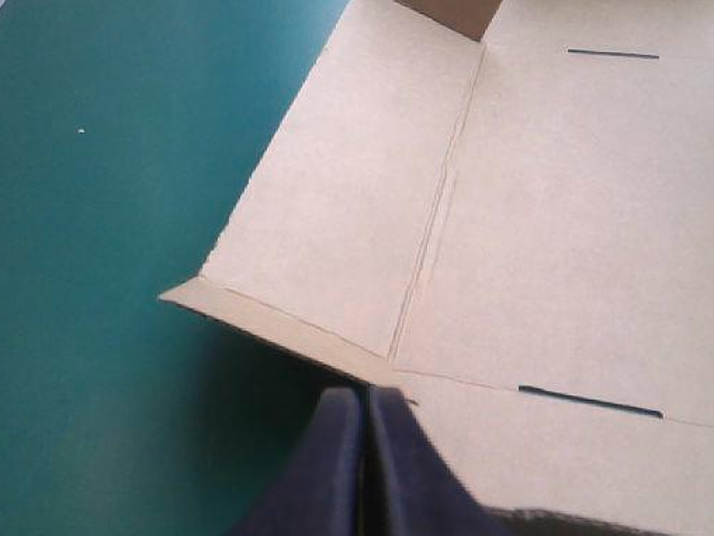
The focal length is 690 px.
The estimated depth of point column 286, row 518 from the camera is 7.8 cm.
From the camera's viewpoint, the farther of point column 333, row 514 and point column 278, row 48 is point column 278, row 48.
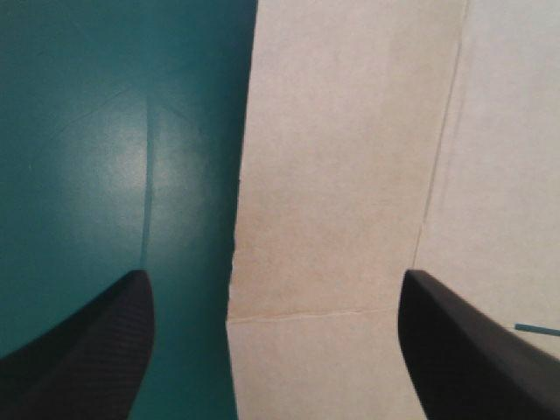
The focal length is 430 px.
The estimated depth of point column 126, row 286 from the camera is 10.3 cm.
